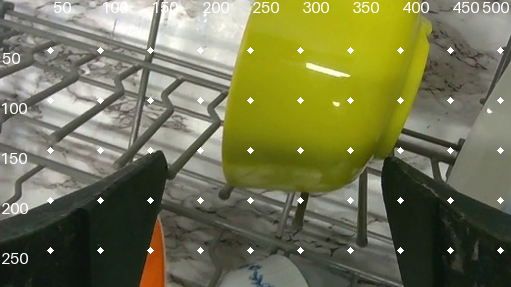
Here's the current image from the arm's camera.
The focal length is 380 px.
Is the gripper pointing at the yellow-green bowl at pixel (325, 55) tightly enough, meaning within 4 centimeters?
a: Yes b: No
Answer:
b
